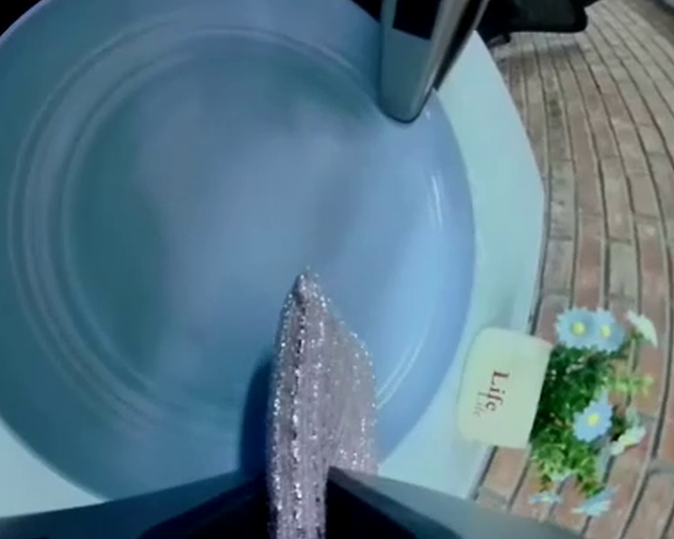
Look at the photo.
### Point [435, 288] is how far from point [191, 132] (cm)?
16.1

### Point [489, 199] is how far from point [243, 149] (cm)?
28.2

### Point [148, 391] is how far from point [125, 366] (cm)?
1.3

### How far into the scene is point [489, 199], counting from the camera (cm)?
29.9

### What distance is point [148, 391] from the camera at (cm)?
7.6

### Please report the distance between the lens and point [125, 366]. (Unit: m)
0.074

